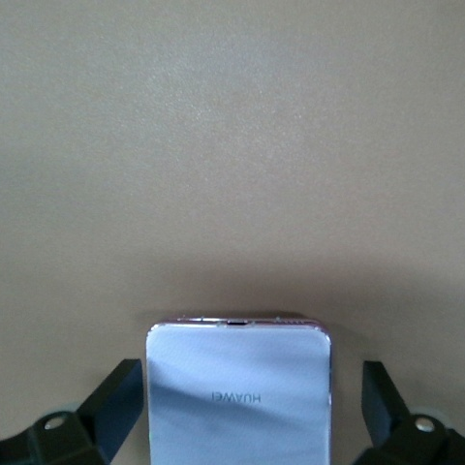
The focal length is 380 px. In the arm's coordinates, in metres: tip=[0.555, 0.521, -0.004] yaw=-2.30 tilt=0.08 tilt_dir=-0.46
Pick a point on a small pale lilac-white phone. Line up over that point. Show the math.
Small pale lilac-white phone: pixel (239, 397)
Going straight down, the gripper lands at: (255, 370)
Offset right in the picture ≈ -0.004 m
Offset up in the picture ≈ -0.002 m
Picture right, in the arm's axes = (cos(yaw), sin(yaw)) = (cos(-2.30), sin(-2.30)) = (-0.666, -0.746)
Picture up, in the arm's axes = (-sin(yaw), cos(yaw)) = (0.746, -0.666)
Move = offset right * picture right + offset up * picture up = -0.004 * (-0.666, -0.746) + (-0.002) * (0.746, -0.666) = (0.001, 0.004) m
New position = tip + move = (0.555, 0.521) + (0.001, 0.004) = (0.556, 0.525) m
Length of the move = sqrt(0.001^2 + 0.004^2) = 0.004 m
Lined up to begin with (within 0.02 m)? 0.004 < 0.02, so yes
